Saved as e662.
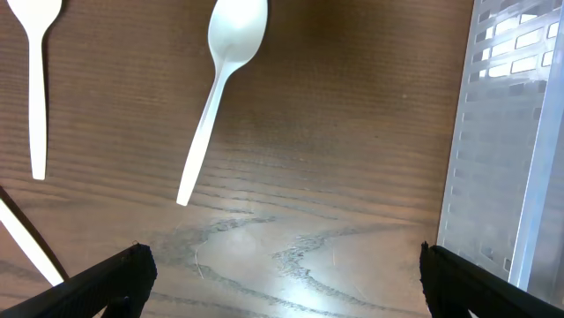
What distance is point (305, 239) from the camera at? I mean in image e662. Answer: 8.8in.
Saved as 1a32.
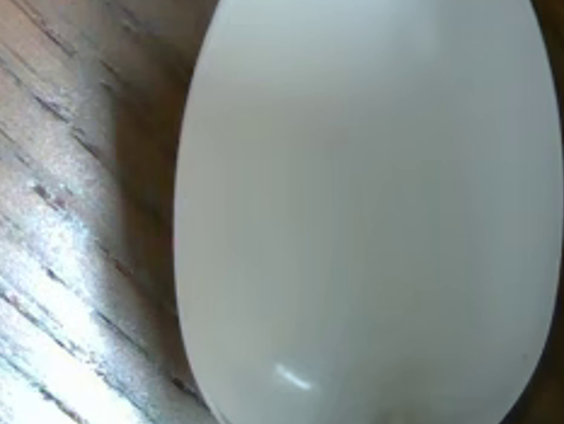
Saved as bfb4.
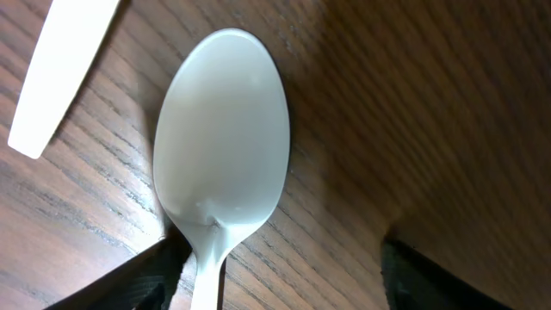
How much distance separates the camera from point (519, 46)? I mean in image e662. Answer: 6.3in.
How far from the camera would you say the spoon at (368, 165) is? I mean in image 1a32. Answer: 2.9in.
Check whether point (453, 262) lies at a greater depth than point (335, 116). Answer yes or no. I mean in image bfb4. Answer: Yes.
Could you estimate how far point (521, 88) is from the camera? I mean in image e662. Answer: 6.1in.
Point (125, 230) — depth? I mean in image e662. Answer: 8.6in.
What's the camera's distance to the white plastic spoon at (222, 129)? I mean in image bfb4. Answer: 3.1in.
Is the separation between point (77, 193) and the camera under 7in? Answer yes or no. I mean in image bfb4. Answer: Yes.
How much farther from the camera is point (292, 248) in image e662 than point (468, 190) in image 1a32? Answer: 6.0in.
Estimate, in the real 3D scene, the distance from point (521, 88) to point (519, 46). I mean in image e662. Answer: 1.0in.
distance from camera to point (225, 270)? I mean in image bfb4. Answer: 3.9in.
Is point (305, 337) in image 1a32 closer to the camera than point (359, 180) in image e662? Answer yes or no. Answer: Yes.
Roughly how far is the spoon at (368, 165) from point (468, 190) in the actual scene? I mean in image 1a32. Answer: 0.4in.
